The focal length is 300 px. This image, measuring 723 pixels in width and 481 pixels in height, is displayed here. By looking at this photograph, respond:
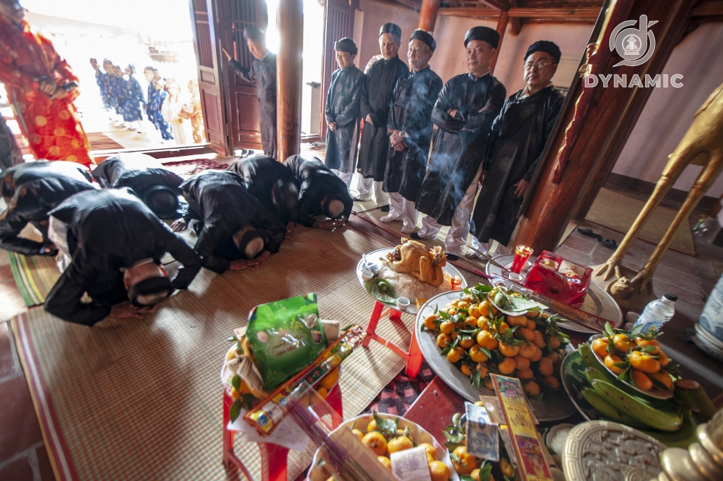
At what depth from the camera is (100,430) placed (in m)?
1.57

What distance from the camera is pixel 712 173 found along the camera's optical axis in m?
2.17

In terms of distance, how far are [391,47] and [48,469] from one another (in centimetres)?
443

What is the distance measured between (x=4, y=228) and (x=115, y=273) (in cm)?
123

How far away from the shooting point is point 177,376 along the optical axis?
1.89 metres

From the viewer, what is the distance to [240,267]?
9.52 feet

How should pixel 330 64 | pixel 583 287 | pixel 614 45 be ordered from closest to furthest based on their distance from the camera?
pixel 583 287, pixel 614 45, pixel 330 64

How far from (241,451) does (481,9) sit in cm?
827

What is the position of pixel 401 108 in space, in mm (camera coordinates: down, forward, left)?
(-1587, 3611, -477)

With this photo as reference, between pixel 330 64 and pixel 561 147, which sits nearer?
pixel 561 147

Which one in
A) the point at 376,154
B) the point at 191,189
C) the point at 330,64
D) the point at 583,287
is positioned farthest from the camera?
the point at 330,64

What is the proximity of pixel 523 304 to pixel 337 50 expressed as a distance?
401 centimetres

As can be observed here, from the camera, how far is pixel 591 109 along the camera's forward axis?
2.31 m

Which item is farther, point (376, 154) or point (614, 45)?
point (376, 154)

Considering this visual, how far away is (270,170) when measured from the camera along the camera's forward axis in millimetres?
3561

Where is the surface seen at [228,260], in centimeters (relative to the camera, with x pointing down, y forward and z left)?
(19, 292, 129)

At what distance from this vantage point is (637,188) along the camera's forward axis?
6195 mm

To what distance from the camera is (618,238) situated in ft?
14.6

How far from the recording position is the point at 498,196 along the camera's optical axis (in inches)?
123

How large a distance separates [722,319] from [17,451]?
4.39 meters

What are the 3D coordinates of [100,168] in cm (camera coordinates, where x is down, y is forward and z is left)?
(-83, 347, 302)

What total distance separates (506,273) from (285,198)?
245 cm
